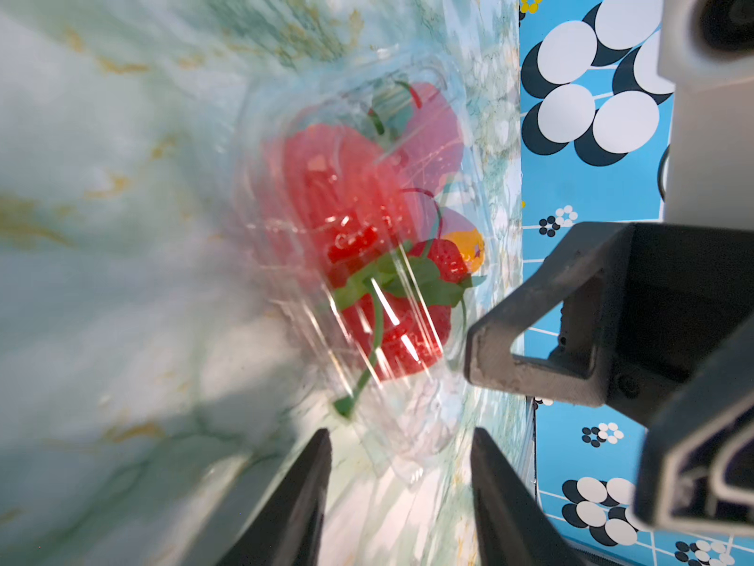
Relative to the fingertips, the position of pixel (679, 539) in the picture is lower.
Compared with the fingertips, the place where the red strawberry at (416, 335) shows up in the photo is higher.
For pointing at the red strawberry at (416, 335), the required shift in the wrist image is up.
